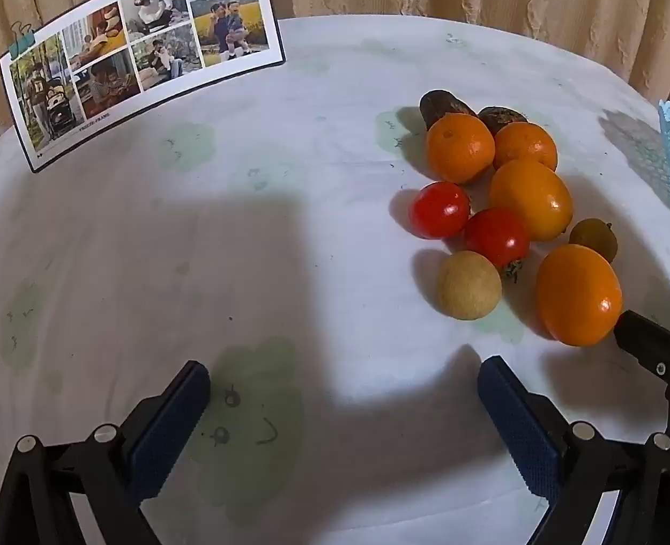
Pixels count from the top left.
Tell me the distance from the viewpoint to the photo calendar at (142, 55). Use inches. 8.8 inches.
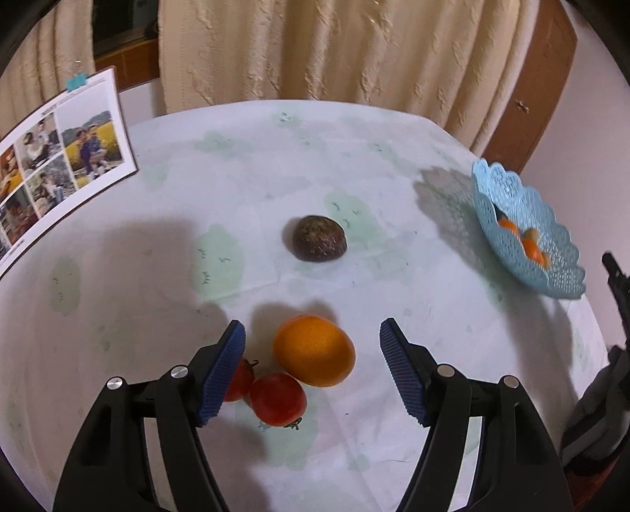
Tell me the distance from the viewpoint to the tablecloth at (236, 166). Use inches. 9.4 inches.
